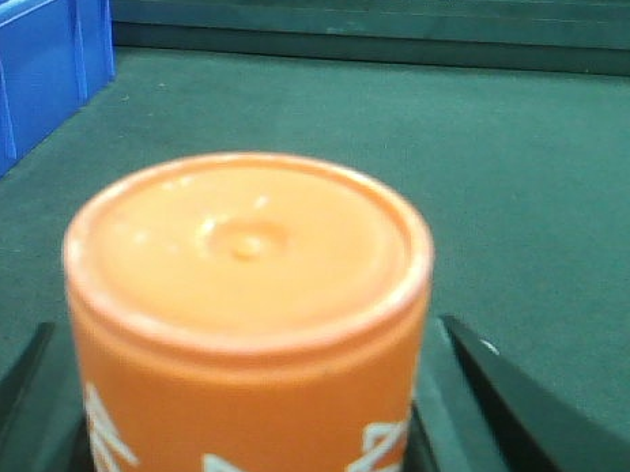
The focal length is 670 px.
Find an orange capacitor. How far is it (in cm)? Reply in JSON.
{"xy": [248, 327], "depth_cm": 7.1}
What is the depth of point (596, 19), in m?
0.958
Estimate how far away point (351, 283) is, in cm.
7.6
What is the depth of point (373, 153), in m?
0.760
